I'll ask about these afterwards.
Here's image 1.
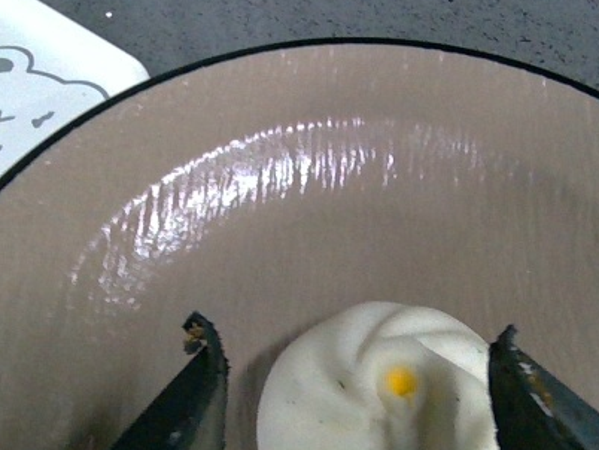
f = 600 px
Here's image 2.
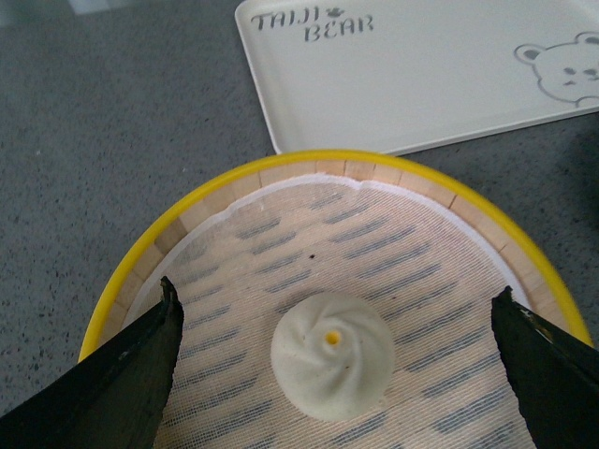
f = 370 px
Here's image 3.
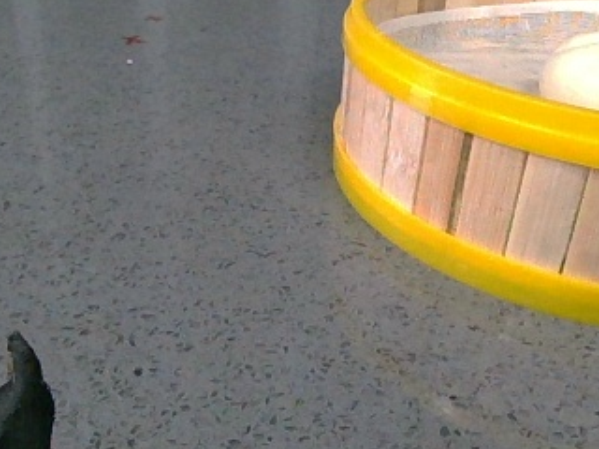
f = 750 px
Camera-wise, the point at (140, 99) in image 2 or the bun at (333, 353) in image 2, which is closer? the bun at (333, 353) in image 2
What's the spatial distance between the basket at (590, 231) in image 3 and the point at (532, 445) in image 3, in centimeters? 6.8 cm
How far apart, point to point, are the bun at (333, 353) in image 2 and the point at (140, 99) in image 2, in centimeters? 31.5 cm
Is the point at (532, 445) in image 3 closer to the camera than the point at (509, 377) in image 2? no
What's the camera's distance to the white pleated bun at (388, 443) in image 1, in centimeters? 10.8 cm
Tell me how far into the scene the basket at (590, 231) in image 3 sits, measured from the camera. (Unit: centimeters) 21.8 cm
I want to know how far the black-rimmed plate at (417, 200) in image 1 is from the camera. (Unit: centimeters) 18.4 cm
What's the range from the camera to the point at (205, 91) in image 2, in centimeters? 35.7 cm
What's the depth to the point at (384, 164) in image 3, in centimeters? 26.1 cm
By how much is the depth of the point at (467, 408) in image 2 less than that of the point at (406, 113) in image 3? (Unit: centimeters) 6.9 cm
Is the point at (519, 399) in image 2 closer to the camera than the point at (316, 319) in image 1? yes
